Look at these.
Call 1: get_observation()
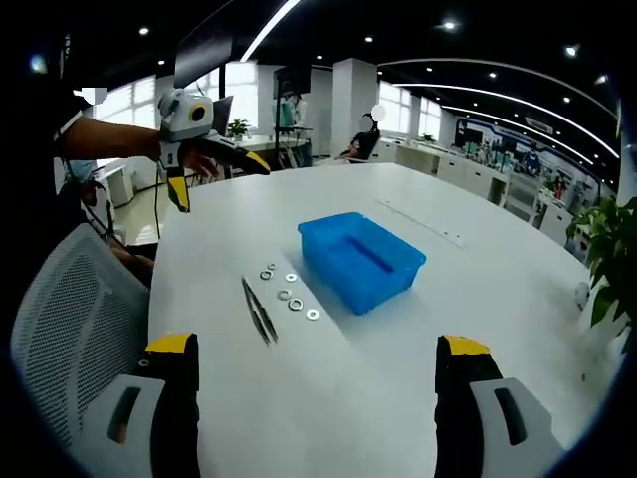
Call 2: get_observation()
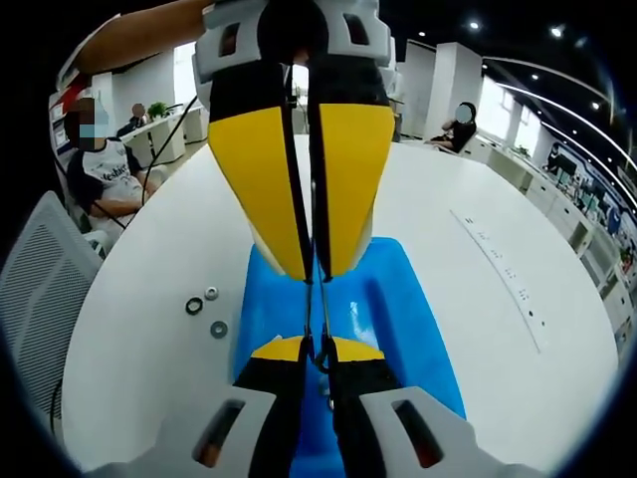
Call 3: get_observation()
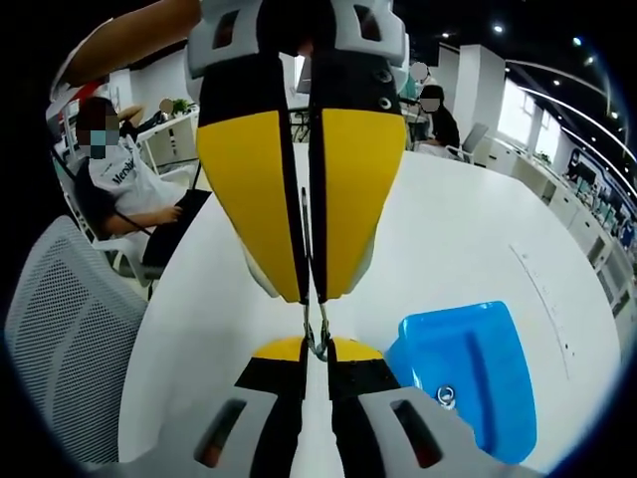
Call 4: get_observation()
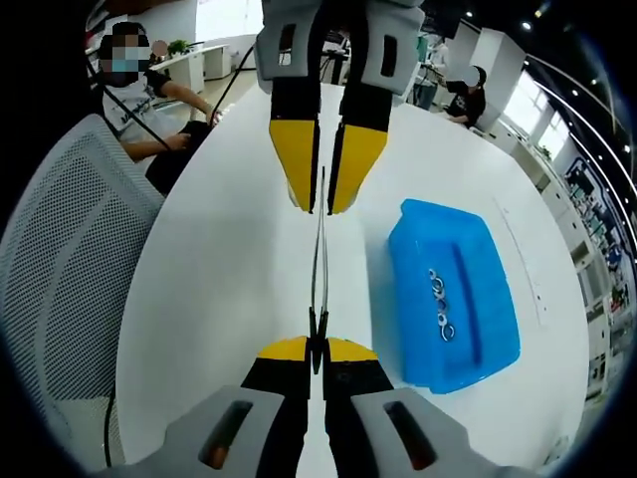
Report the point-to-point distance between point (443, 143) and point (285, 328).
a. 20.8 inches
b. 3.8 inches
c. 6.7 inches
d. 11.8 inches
a
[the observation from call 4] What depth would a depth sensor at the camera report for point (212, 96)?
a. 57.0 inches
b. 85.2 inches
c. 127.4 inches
b
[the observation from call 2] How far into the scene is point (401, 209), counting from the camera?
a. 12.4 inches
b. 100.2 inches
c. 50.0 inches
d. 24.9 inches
a
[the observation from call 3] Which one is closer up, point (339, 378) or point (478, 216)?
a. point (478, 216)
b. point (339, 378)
b
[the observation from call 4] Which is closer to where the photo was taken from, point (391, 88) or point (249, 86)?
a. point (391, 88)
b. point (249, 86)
a
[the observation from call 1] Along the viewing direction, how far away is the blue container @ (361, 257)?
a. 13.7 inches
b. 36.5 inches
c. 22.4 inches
a
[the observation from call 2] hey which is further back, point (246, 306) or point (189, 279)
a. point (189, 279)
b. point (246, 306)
a
